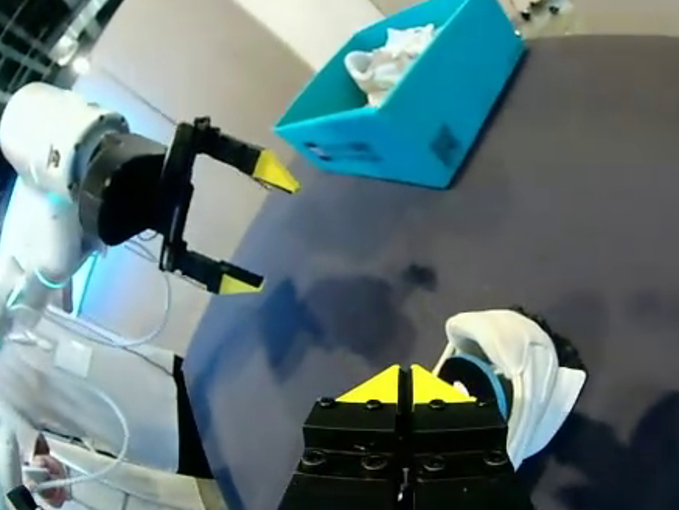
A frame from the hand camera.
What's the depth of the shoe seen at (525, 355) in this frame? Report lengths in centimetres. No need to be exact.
The shoe seen at (525, 355) sits about 14 centimetres away.
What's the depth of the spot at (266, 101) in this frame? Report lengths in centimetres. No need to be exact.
The spot at (266, 101) sits about 158 centimetres away.
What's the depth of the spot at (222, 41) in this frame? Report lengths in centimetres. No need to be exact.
The spot at (222, 41) sits about 130 centimetres away.
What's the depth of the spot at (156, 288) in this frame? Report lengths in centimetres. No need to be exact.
The spot at (156, 288) sits about 192 centimetres away.
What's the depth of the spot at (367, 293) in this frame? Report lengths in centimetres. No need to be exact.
The spot at (367, 293) sits about 41 centimetres away.
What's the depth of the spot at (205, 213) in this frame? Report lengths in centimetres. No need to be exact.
The spot at (205, 213) sits about 180 centimetres away.
